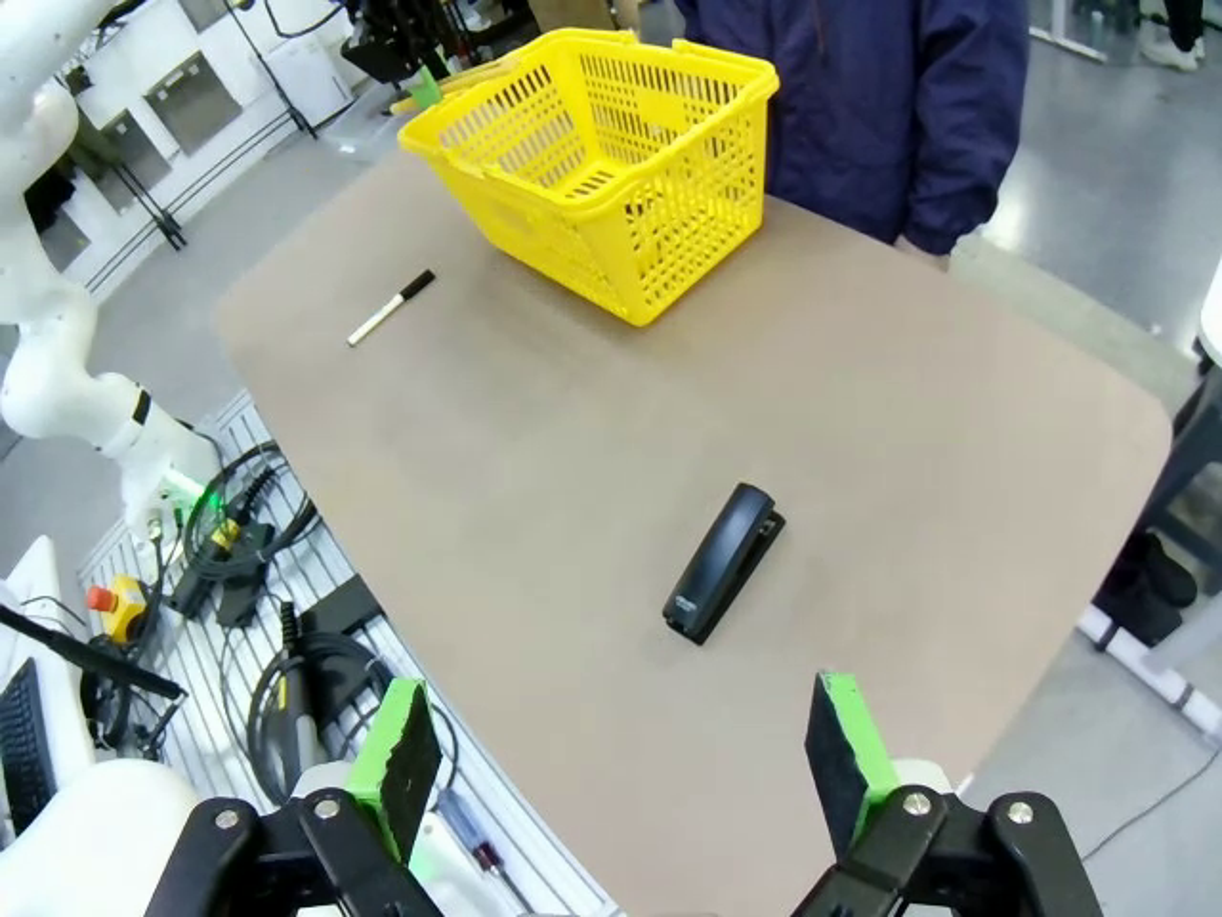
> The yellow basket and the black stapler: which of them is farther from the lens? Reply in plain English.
The yellow basket is the more distant one.
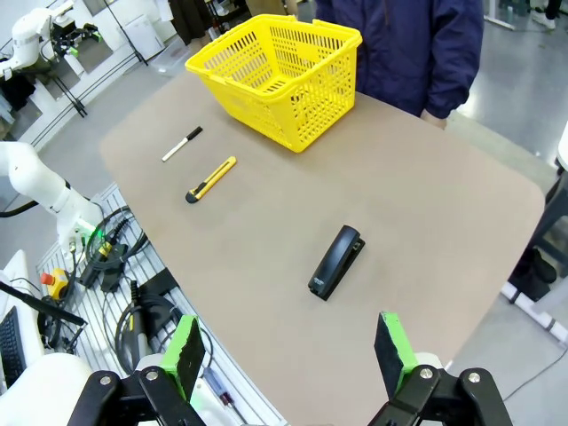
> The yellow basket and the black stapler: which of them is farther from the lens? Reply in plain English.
The yellow basket is the more distant one.
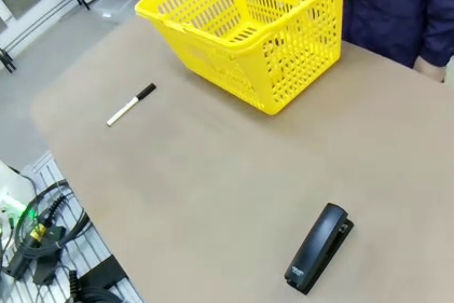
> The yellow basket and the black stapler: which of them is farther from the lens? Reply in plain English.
The yellow basket is the more distant one.
